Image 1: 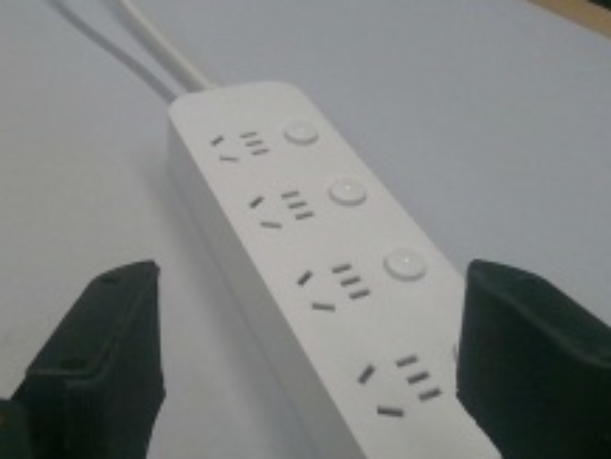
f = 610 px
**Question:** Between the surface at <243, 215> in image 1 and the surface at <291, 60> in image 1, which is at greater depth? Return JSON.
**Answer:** {"estimate": "surface at <291, 60> in image 1"}

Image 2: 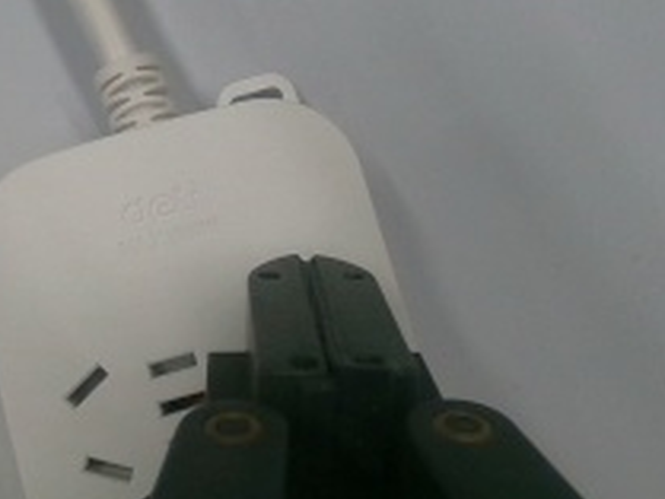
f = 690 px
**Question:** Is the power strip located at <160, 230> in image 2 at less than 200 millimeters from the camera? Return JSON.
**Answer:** {"estimate": true}

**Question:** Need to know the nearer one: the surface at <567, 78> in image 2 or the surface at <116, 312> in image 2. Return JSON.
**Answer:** {"estimate": "surface at <116, 312> in image 2"}

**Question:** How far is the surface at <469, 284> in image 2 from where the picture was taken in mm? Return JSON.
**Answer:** {"estimate_mm": 145}

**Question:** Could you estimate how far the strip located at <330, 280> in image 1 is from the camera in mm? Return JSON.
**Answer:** {"estimate_mm": 205}

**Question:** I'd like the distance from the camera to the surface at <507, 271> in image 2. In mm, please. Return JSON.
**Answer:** {"estimate_mm": 147}

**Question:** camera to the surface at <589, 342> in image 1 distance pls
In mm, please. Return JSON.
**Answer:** {"estimate_mm": 78}

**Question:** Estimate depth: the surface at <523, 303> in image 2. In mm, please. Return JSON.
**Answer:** {"estimate_mm": 147}

